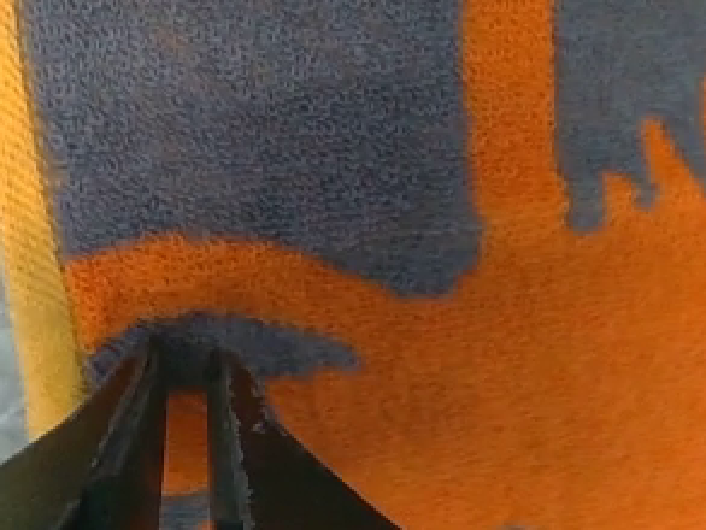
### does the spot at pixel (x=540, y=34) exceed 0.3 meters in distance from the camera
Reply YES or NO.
NO

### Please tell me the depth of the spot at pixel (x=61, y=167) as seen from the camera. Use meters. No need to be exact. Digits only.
0.14

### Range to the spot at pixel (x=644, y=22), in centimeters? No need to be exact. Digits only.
15

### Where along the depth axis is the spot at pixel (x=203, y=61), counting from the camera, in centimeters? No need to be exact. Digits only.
14

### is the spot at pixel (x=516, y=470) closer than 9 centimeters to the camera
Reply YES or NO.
NO

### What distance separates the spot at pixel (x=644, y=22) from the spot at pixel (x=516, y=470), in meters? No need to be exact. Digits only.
0.08

